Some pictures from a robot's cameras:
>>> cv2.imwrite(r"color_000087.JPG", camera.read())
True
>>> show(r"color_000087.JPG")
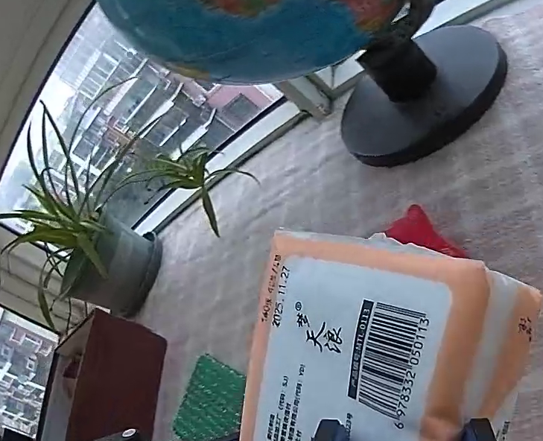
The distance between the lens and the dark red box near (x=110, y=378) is 47.3 centimetres.
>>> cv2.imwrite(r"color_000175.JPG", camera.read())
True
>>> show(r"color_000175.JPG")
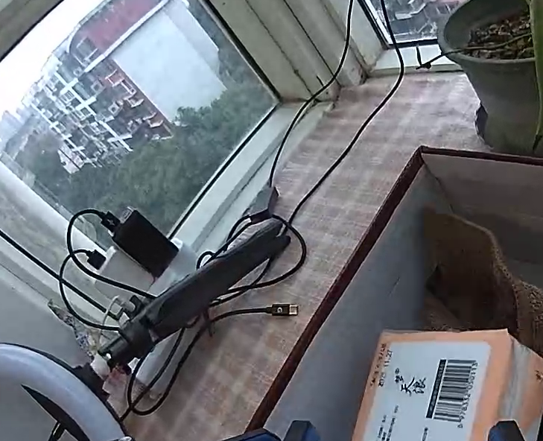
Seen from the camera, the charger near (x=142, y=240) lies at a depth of 44.6 centimetres.
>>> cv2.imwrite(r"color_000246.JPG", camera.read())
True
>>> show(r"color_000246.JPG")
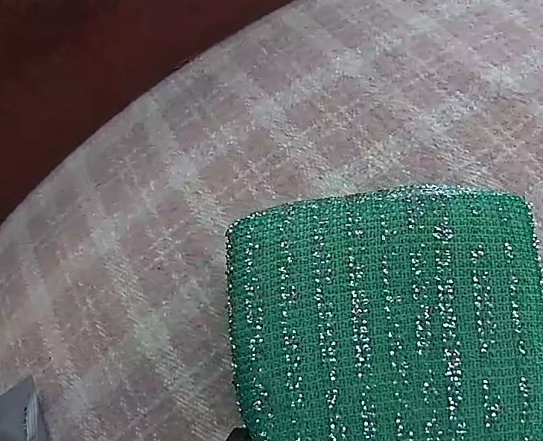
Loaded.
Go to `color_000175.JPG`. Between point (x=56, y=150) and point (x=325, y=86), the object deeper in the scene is point (x=325, y=86).
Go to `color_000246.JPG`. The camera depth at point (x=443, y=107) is 16.6 centimetres.
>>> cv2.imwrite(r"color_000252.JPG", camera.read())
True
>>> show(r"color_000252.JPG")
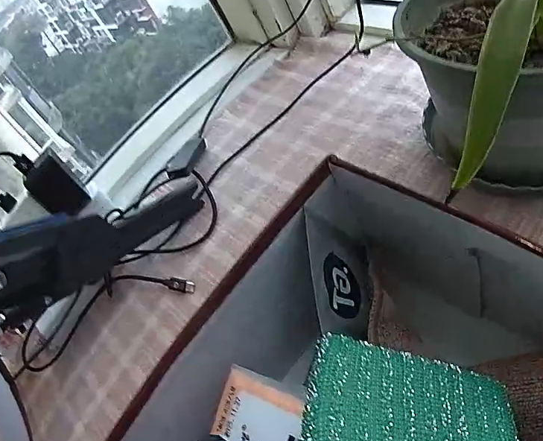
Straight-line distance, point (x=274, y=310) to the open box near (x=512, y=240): 13.2 centimetres.
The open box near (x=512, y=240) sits 16.5 centimetres from the camera.
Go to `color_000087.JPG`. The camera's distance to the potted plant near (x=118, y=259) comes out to 65.5 centimetres.
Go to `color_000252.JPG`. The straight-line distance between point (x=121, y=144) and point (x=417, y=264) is 39.4 centimetres.
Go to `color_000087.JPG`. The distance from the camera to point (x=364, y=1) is 25.1 centimetres.
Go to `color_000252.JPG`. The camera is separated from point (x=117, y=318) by 39.3 centimetres.
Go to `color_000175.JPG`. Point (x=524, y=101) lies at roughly 28.0 centimetres from the camera.
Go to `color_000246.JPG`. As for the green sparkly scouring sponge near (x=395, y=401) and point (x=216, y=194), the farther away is point (x=216, y=194).
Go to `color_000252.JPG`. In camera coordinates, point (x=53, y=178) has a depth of 39.3 centimetres.
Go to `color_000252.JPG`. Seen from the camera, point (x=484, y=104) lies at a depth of 14.6 centimetres.
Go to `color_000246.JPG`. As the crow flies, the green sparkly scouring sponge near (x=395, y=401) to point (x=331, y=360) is 1.7 centimetres.
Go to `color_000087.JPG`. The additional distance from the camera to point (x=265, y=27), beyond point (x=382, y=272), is 12.9 centimetres.
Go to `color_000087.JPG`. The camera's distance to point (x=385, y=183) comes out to 37.6 centimetres.
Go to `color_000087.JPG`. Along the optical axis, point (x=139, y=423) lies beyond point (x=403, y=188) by 11.2 centimetres.
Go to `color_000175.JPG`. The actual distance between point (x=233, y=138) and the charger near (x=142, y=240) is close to 21.0 centimetres.
